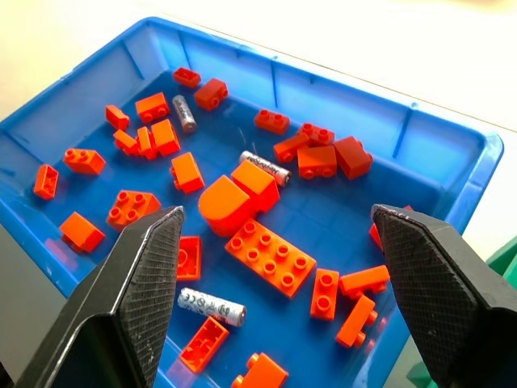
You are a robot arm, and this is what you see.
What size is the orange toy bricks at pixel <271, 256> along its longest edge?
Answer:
60 millimeters
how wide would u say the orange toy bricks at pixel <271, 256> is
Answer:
30 millimeters
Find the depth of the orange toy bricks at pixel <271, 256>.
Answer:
222 millimeters
